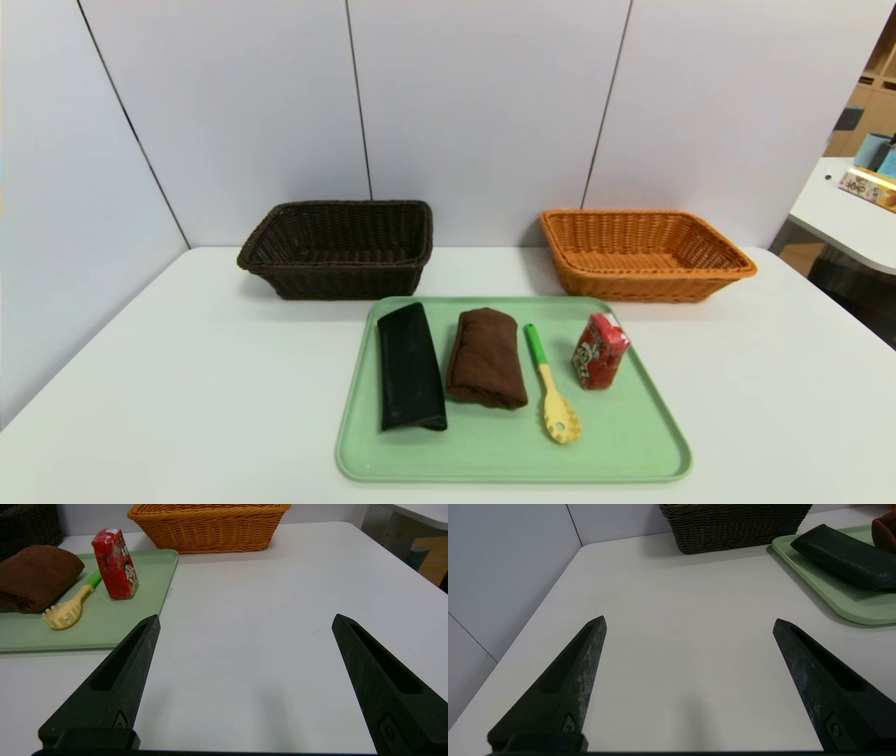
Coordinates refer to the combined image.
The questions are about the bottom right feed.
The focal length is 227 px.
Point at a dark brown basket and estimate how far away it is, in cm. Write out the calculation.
Position in the image: (734, 526)
Edges: (671, 529), (797, 529)
Apparent span = 797 − 671 = 126 px
True span ≈ 24.6 cm
Distance from the camera = focal length × true span / apparent span = 227 × 24.6 / 126 = 44.3 cm
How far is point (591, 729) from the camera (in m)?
0.202
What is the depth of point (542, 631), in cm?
32.9
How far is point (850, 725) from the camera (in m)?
0.069
